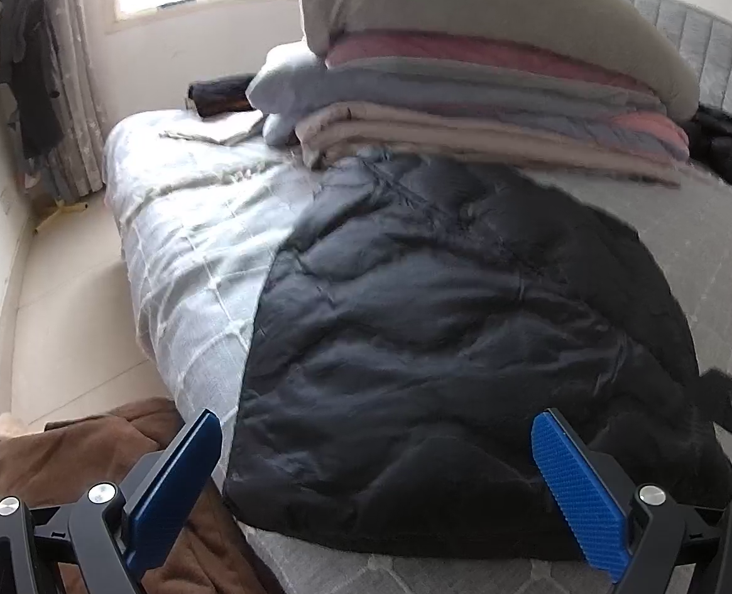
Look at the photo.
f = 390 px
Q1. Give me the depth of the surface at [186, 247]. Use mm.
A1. Approx. 455 mm

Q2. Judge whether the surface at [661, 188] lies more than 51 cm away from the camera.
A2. Yep

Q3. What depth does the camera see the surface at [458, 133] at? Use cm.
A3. Approx. 63.2 cm

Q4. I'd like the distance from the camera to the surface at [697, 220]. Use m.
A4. Approx. 0.570 m

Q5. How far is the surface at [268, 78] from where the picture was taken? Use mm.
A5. Approx. 627 mm

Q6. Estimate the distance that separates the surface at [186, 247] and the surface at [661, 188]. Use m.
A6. Approx. 0.939 m

